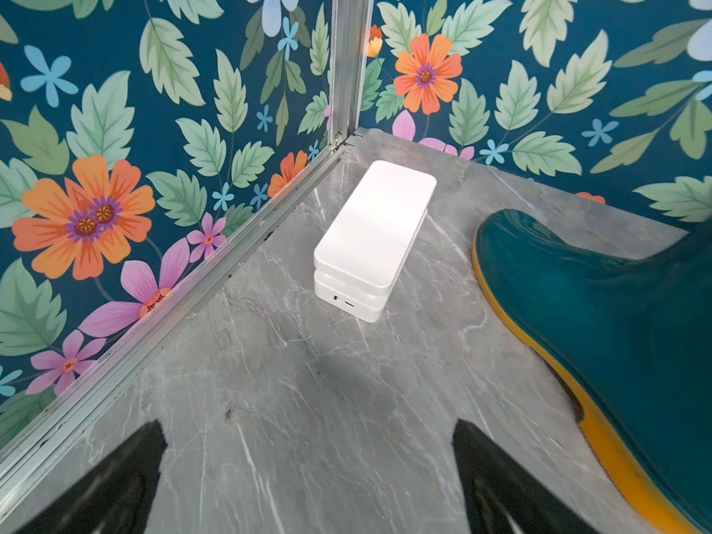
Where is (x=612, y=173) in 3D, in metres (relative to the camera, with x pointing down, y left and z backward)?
(-0.103, -0.297, -0.397)

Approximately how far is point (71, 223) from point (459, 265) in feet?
1.138

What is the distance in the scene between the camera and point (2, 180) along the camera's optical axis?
6.20 inches

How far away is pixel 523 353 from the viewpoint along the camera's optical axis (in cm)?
27.2

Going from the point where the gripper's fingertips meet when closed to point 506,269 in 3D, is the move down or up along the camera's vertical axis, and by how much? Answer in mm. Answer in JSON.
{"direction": "up", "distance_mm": 49}

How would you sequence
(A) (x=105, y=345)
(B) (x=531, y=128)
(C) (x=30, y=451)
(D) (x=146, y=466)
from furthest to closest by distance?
(B) (x=531, y=128)
(A) (x=105, y=345)
(C) (x=30, y=451)
(D) (x=146, y=466)

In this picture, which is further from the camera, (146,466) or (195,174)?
(195,174)

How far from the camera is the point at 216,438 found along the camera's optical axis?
0.204 meters

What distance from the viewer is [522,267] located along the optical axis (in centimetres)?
27.2

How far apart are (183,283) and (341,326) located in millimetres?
181

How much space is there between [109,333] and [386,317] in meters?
0.267

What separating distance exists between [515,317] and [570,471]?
0.331 feet

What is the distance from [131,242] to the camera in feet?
0.832

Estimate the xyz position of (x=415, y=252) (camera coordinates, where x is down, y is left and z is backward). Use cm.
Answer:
(-1.4, -6.0, -32.7)

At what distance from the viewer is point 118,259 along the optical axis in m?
0.247

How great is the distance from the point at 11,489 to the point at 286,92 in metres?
0.435

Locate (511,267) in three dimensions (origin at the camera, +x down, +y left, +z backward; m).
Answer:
(0.001, -0.131, -0.277)

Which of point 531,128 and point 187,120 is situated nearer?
point 187,120

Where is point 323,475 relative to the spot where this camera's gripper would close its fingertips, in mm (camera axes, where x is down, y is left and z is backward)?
(82, 9, -107)

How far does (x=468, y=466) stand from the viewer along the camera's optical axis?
3.59 inches

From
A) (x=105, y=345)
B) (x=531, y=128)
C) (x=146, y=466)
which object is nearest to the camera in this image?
(x=146, y=466)

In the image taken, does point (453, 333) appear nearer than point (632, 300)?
No

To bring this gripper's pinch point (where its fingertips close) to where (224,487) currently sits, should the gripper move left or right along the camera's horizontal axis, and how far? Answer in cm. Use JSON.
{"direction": "left", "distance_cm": 7.5}

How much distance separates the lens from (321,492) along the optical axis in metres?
0.195

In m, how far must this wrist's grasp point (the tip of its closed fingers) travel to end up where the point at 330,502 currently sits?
0.135

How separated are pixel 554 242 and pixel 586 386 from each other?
0.361 ft

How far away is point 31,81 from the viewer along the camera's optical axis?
0.156m
